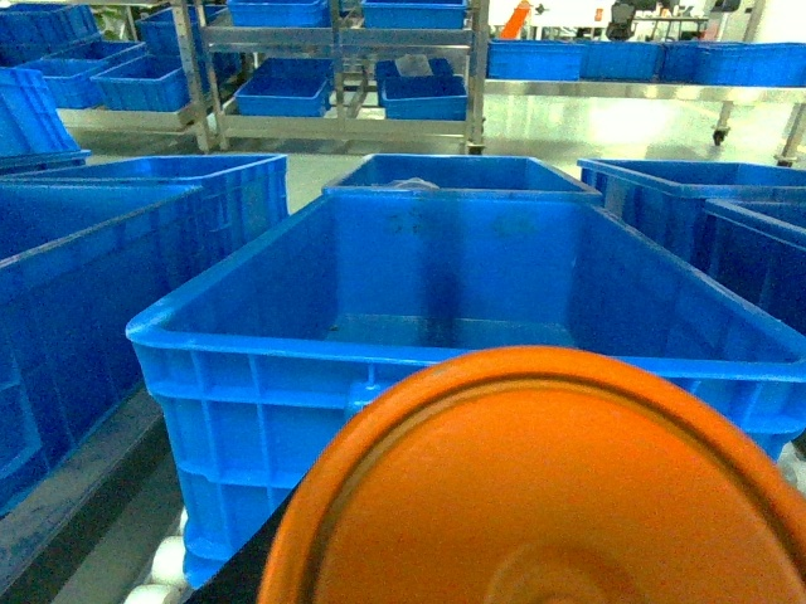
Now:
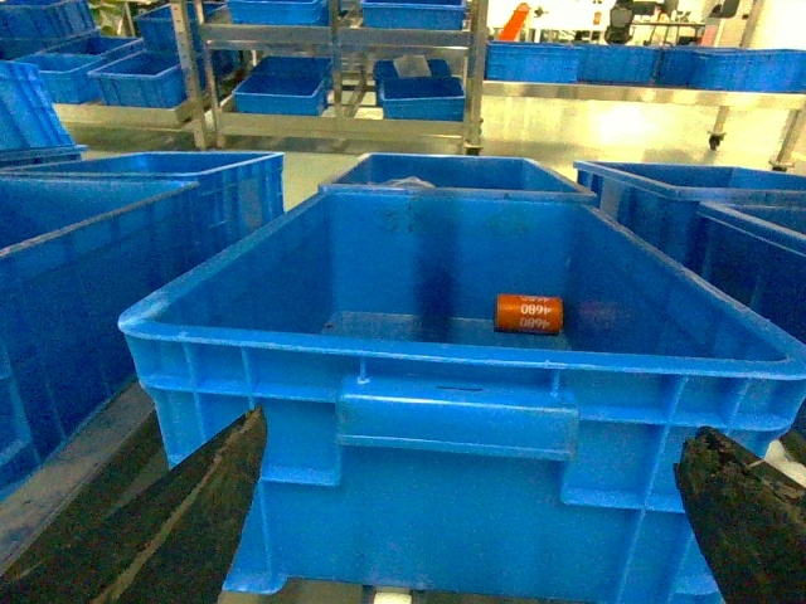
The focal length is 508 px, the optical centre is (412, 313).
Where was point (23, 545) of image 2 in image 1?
[34, 552]
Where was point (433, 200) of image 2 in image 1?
[438, 201]
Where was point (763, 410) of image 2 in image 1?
[777, 413]
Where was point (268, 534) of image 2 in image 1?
hidden
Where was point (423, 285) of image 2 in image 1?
[429, 286]
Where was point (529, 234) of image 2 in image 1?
[534, 234]
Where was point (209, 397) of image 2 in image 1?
[217, 404]
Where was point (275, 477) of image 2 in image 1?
[284, 484]
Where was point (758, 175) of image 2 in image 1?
[764, 171]
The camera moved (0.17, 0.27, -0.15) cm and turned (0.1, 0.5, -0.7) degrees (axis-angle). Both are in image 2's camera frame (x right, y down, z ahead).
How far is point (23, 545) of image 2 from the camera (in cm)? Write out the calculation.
In image 1: (34, 552)
Lens distortion: small
With the camera's turn undone = (34, 552) rotated by (-0.1, -0.5, 0.7) degrees = (24, 550)
Shift in y = 550 - 545 = 5 px, too small to triangulate
Depth ≈ 28.9 cm
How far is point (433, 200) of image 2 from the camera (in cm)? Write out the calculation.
In image 1: (438, 201)
Lens distortion: small
With the camera's turn undone = (438, 201) rotated by (-0.1, -0.5, 0.7) degrees = (435, 202)
Shift in x = 435 - 433 = 2 px, too small to triangulate
Depth ≈ 60.3 cm
